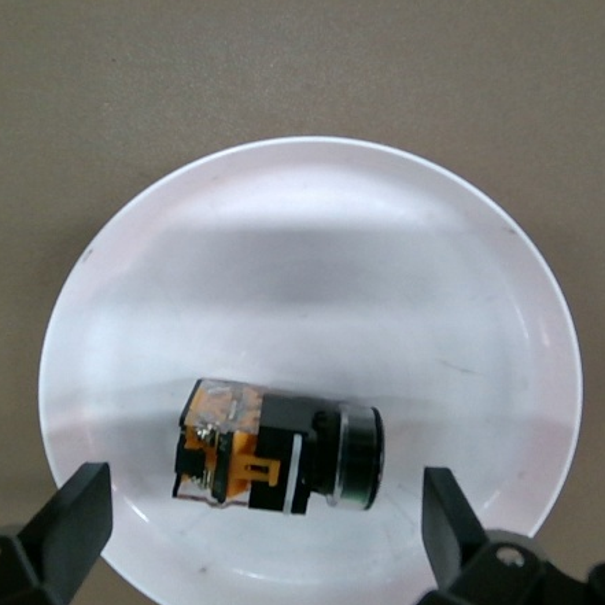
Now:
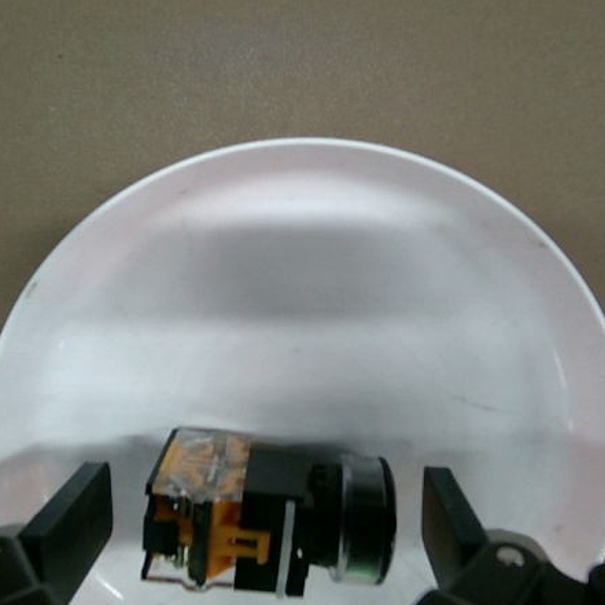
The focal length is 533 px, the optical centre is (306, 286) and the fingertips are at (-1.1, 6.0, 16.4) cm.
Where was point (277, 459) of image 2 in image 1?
[286, 404]
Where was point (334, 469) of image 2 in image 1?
[333, 415]
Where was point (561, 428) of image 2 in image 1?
[526, 390]
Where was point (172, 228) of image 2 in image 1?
[203, 209]
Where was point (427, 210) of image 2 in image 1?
[419, 201]
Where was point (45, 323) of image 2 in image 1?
[96, 285]
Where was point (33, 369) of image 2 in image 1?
[85, 326]
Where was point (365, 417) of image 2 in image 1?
[361, 374]
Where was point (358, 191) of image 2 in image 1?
[362, 183]
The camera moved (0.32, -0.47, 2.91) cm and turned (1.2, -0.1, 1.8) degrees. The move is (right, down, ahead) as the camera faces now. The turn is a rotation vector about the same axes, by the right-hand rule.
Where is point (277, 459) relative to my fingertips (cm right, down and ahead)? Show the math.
In image 1: (286, 404)
Lens distortion: small
Without the rotation = (286, 404) rotated by (-1.2, 0.1, -1.8) degrees = (291, 416)
Shift in y = 416 - 459 = -43 px
Pixels from centre = 416 - 286 = 130 px
Depth = (focal length * move down - pixels from centre * move ahead) / shift = (533 * (-0.47) - 130 * 2.91) / (-43) = (-250.51 - 378.3) / (-43) = -628.81 / (-43) = 14.6 cm
Right of the camera = (x - centre x) * depth / focal length = (277 - 306) * 14.6 / 533 = -0.8 cm
Down from the camera = (y - centre y) * depth / focal length = (459 - 286) * 14.6 / 533 = 4.7 cm
From the fingertips = (right, down, depth) - fingertips = (-0.8, 4.7, 14.6) - (-1.1, 6.0, 16.4) = (0.3, -1.3, -1.8) cm
Between the fingers? maybe
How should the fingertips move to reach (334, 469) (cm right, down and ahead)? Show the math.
In image 1: (333, 415)
Lens distortion: small
Without the rotation = (333, 415) rotated by (-1.2, 0.1, -1.8) degrees = (338, 426)
Shift in y = 426 - 469 = -43 px
Pixels from centre = 426 - 286 = 140 px
Depth = (focal length * move down - pixels from centre * move ahead) / shift = (533 * (-0.47) - 140 * 2.91) / (-43) = (-250.51 - 407.4) / (-43) = -657.91 / (-43) = 15.3 cm
Right of the camera = (x - centre x) * depth / focal length = (334 - 306) * 15.3 / 533 = 0.8 cm
Down from the camera = (y - centre y) * depth / focal length = (469 - 286) * 15.3 / 533 = 5.3 cm
From the fingertips = (right, down, depth) - fingertips = (0.8, 5.3, 15.3) - (-1.1, 6.0, 16.4) = (1.9, -0.7, -1.1) cm
Between the fingers? yes
